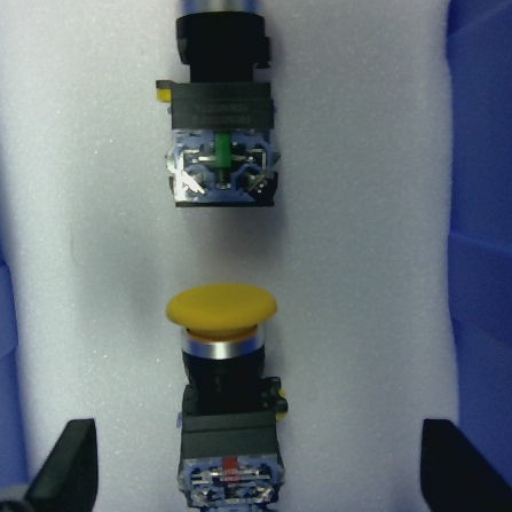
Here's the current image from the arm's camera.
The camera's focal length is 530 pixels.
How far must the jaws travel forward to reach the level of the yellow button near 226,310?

2.1 centimetres

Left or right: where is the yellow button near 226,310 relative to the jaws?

left

